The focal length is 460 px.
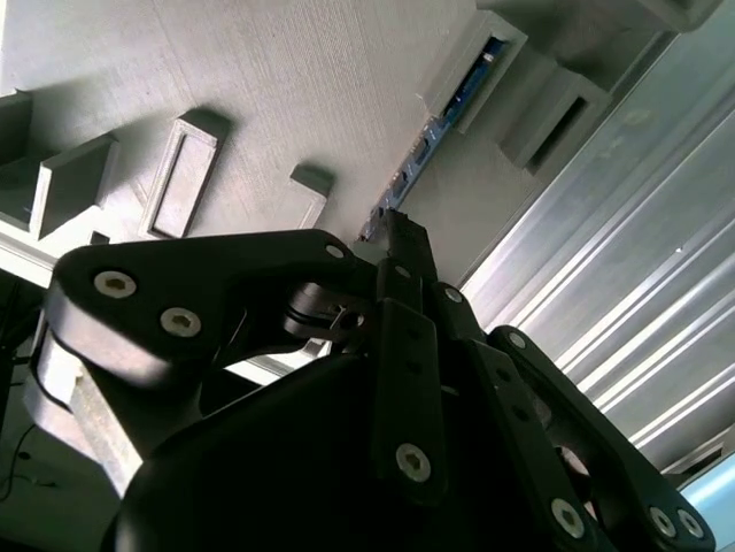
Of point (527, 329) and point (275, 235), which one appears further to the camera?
point (527, 329)

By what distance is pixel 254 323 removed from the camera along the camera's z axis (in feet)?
0.356

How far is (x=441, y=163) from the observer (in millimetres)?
187

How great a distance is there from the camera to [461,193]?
0.193 meters

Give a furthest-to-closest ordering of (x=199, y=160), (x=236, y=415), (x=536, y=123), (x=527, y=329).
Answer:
(x=527, y=329) > (x=199, y=160) > (x=536, y=123) > (x=236, y=415)

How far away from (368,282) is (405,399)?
0.051 meters

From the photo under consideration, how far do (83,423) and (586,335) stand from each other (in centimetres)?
22.7

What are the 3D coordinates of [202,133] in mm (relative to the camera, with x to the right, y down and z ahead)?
(-62, -52, 172)

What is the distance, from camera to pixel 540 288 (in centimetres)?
22.0

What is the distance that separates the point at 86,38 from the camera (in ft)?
0.546

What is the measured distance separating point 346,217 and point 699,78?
146mm

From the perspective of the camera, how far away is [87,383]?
7.2cm

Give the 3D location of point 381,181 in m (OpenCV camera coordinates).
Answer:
(0.007, -0.038, 0.191)

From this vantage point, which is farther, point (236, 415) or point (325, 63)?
point (325, 63)

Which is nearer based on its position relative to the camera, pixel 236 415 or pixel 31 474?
pixel 236 415

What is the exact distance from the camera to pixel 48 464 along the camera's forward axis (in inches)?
60.96

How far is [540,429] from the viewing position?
85 mm

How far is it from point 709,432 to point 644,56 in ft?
0.735

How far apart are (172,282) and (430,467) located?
2.15 inches

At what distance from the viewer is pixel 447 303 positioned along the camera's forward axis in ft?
0.410

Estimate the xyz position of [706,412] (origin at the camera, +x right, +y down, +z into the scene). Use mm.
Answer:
(195, 80, 257)

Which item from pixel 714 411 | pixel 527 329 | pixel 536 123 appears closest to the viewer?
pixel 536 123

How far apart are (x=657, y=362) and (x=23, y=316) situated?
126.7 centimetres
